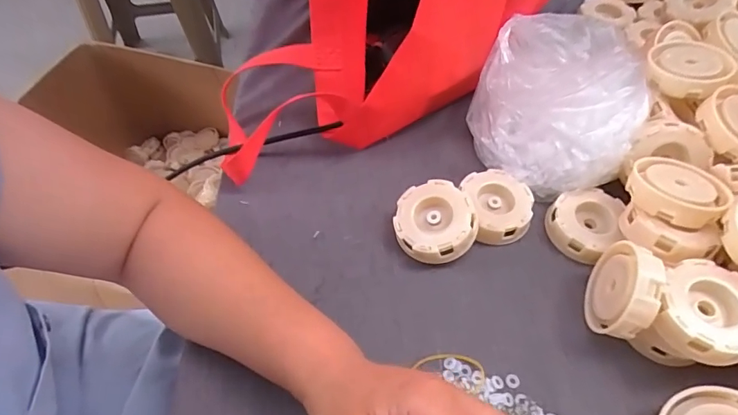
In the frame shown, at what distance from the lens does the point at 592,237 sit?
0.374 meters

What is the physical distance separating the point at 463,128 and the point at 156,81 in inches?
35.11

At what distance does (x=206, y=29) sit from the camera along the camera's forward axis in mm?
1486

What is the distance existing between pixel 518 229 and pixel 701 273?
0.415 feet

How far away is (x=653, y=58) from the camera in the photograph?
1.372 ft

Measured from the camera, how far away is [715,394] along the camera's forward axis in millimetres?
291

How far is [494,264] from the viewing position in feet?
1.246

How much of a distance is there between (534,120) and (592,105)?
0.154ft

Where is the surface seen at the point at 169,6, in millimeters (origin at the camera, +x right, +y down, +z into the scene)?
(-598, -604, 1381)

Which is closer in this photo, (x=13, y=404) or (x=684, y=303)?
(x=13, y=404)

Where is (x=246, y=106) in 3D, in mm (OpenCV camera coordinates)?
(-126, -105, 475)

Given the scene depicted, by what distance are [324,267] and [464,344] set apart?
0.125 m

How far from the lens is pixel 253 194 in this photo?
1.334 feet

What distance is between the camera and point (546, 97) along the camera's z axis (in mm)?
385

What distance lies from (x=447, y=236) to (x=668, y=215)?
160 millimetres

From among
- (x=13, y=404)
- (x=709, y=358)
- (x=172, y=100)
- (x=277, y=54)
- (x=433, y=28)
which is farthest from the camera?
(x=172, y=100)

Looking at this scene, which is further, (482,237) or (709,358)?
(482,237)

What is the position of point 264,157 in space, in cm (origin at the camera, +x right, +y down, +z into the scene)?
(-9.9, -4.7, 43.5)

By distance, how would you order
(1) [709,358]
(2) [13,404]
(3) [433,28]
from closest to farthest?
(2) [13,404]
(1) [709,358]
(3) [433,28]

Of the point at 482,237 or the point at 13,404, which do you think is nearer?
the point at 13,404

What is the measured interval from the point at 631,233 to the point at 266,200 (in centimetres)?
29.5

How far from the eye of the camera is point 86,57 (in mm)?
1077

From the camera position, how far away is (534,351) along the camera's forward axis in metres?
0.338
